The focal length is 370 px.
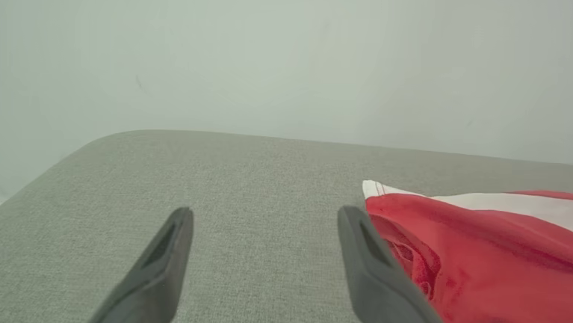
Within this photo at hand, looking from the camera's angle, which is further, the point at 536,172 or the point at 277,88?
the point at 277,88

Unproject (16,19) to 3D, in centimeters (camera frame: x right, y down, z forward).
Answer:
(-47.7, -25.4, 62.4)

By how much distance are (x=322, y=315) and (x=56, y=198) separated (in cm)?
28.7

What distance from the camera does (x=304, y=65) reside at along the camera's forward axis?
63.5cm

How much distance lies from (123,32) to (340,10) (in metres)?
0.364

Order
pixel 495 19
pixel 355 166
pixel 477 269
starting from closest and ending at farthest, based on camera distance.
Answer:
pixel 477 269, pixel 355 166, pixel 495 19

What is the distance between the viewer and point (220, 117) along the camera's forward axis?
0.672 metres

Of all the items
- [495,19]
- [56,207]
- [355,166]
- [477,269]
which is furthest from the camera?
[495,19]

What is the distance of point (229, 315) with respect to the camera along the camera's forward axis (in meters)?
0.223

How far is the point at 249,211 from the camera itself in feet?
1.057

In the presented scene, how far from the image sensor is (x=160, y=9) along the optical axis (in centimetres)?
61.2

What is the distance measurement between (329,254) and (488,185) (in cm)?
22.9

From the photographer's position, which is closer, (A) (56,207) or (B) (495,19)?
(A) (56,207)

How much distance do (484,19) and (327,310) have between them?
56.0cm

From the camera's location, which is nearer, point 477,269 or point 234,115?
point 477,269

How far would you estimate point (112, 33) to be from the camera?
627 mm

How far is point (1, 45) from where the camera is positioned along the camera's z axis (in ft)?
2.100

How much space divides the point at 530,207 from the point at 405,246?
0.119 metres

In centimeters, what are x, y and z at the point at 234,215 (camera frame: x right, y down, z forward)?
(-4.6, 4.8, 31.5)

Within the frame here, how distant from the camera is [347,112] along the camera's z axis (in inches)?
26.03

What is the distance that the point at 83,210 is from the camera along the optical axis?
320 millimetres

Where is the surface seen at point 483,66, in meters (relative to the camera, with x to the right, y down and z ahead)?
(0.321, -0.152, 0.626)

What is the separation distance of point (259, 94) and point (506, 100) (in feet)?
1.379
